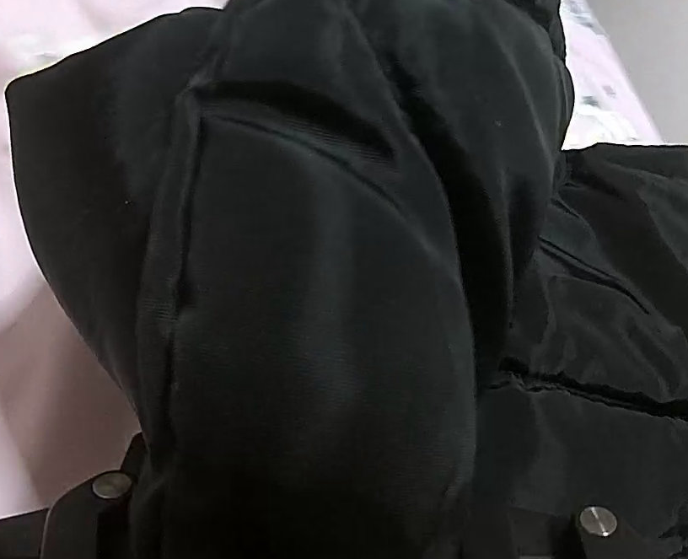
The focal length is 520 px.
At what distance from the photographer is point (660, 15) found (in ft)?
4.536

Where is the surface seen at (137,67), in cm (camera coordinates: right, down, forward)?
(-3.7, -3.9, 8.4)

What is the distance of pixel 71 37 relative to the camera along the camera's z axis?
0.279 metres

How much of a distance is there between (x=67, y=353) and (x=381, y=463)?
20.7cm

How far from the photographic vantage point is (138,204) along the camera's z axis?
0.077 metres

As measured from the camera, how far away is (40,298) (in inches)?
8.69

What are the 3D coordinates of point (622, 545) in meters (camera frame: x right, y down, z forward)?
(0.043, 0.040, 0.062)

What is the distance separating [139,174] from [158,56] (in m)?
0.026

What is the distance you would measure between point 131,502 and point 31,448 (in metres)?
0.166

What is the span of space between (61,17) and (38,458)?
281mm

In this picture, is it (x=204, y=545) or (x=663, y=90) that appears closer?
(x=204, y=545)

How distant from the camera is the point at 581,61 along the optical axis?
0.718 meters

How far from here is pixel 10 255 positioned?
0.223m

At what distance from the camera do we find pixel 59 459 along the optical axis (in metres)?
0.195

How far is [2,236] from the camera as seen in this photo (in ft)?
0.735

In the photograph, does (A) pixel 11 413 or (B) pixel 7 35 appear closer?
(A) pixel 11 413

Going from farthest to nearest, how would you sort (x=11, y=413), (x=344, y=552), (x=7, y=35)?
(x=7, y=35), (x=11, y=413), (x=344, y=552)
